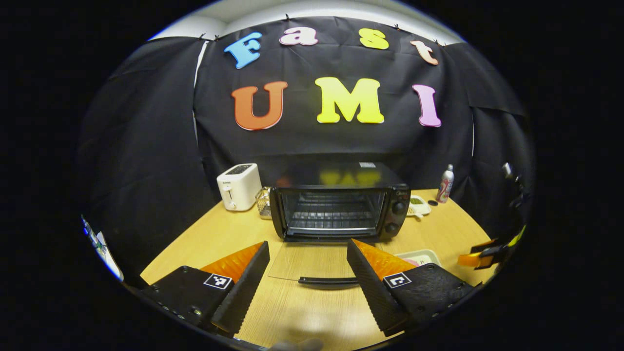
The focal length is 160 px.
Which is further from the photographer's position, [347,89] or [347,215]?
[347,89]

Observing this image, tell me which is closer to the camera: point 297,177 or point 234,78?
point 297,177

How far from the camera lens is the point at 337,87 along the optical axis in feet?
2.108

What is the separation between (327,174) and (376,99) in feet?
1.880

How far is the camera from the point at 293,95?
0.668 meters

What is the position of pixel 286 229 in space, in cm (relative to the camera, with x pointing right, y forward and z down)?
(-6.3, 39.6, 15.5)

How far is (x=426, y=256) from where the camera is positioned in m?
0.273

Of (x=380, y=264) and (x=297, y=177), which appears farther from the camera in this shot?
(x=297, y=177)

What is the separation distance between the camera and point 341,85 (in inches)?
25.02

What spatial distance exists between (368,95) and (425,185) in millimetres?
643

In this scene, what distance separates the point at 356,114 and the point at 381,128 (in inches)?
5.68

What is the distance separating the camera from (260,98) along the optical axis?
0.675 metres

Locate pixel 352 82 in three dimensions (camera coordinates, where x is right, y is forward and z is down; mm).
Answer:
(211, 626, -552)

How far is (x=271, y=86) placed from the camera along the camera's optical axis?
0.655 meters

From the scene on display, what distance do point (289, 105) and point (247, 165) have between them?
388 mm

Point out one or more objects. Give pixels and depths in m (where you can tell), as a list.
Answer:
- black electric oven (337, 210): 0.476 m
- white toaster (239, 186): 0.510 m
- small wire basket (263, 203)

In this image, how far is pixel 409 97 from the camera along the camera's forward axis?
59.6 cm

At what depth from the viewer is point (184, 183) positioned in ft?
2.058
